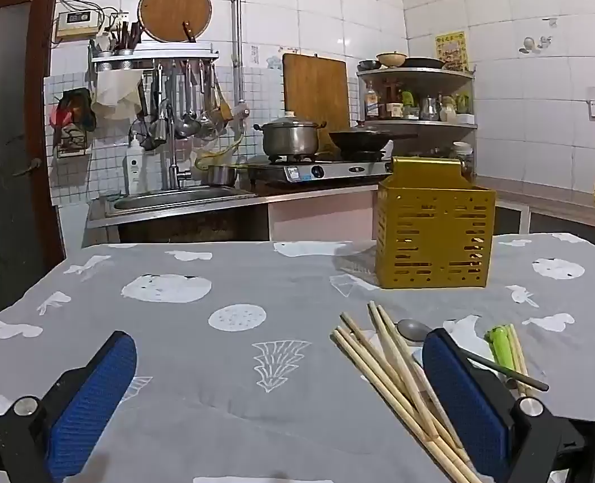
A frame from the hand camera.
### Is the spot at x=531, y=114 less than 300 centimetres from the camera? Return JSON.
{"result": true}

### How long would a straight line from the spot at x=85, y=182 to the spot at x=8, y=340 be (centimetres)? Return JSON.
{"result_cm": 132.4}

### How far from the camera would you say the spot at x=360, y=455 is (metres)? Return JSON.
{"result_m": 0.187}

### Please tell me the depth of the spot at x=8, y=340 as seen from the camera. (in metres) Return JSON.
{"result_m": 0.260}

